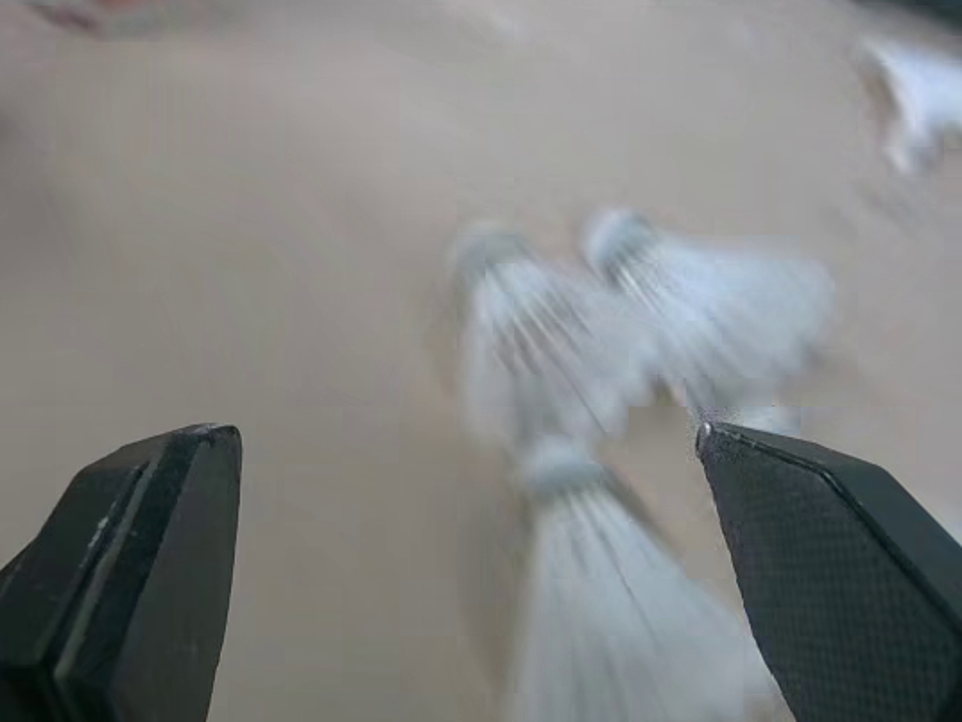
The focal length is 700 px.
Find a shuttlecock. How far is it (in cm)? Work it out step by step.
Position in the image: (545, 328)
Edges: (462, 336), (646, 322)
Apparent size = √((646 − 462)² + (336 − 322)²) = 185 px
True size ≈ 6.2 cm
Depth = focal length × true size ÷ apparent size = 700 × 6.2 ÷ 185 = 23.5 cm
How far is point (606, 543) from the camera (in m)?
0.19
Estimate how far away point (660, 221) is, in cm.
27.6
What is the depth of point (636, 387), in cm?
22.1
